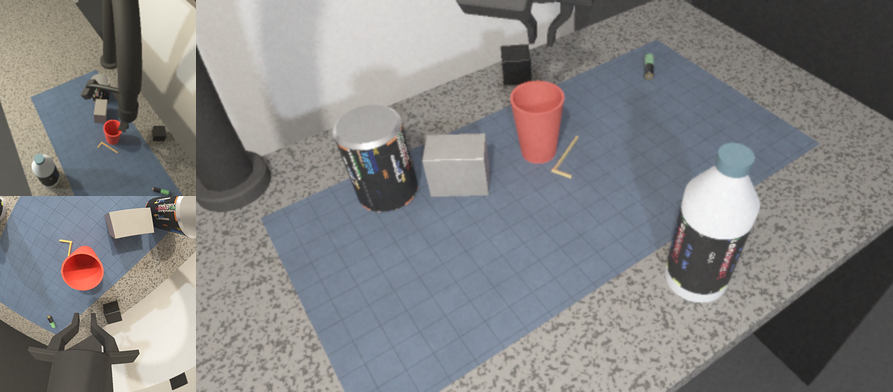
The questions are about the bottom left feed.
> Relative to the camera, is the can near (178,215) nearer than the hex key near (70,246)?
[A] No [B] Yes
B
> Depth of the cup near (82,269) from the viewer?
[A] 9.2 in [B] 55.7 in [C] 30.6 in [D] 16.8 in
A
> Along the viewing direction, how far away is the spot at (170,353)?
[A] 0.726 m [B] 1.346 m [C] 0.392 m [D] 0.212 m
C
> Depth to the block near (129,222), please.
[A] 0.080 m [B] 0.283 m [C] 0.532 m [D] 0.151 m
D
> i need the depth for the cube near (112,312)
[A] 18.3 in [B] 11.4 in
B
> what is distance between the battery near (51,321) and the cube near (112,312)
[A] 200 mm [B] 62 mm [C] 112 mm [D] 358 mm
A
